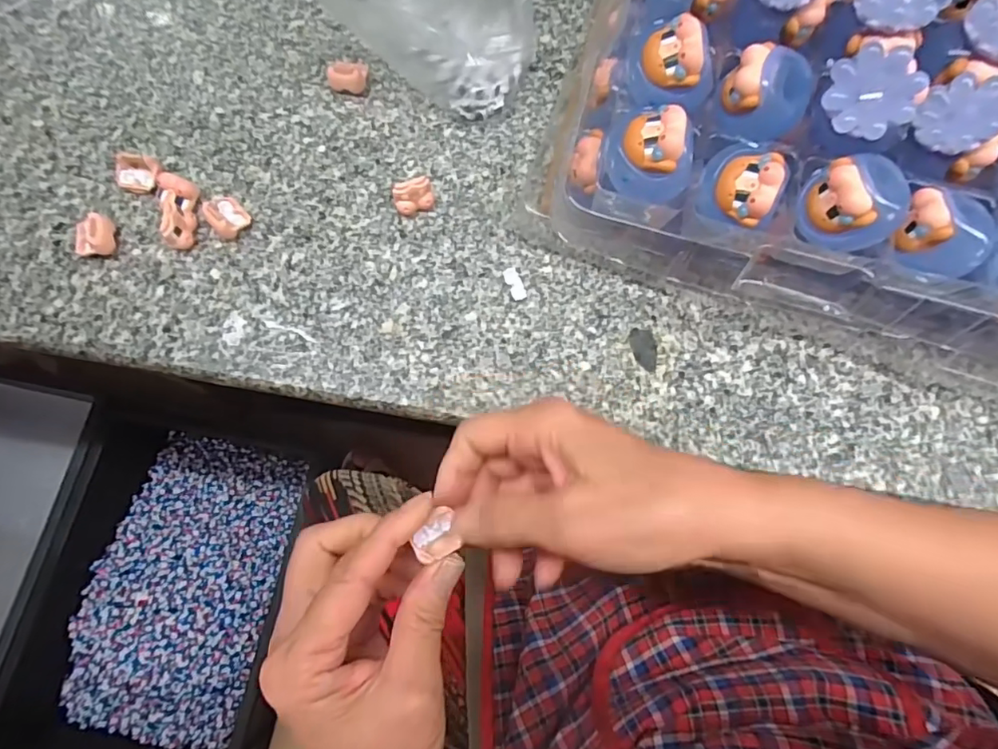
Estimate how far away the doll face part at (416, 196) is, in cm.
31.7
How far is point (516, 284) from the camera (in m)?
0.31
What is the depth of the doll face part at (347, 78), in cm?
34.0
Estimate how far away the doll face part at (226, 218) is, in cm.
31.4
